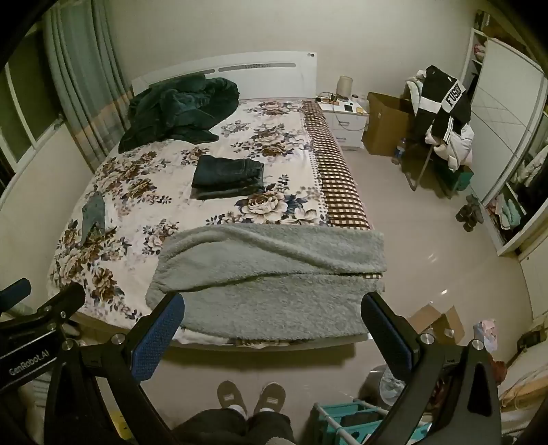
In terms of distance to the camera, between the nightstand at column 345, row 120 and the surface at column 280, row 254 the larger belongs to the nightstand at column 345, row 120.
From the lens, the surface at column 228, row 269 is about 30 inches away.
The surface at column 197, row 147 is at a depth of 48 inches.
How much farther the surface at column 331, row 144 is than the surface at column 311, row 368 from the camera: 10 inches.
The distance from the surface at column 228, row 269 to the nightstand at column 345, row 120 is 68 inches.
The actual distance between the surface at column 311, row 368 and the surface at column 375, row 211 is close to 49 inches.
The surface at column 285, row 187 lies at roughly 39 inches from the camera.
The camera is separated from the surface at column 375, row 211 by 62 inches.
